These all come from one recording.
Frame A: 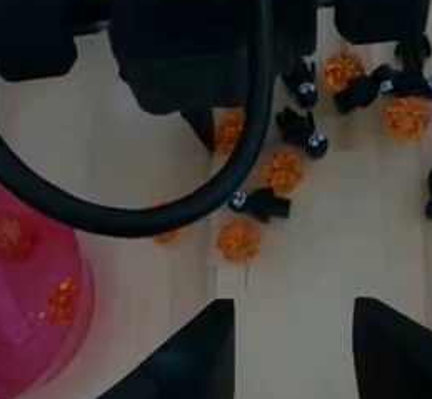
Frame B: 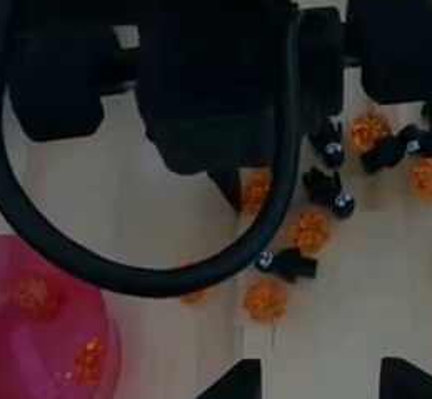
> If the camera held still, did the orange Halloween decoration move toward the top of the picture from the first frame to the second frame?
no
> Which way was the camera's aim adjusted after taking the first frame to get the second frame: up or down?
up
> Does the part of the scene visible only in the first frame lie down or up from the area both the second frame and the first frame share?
down
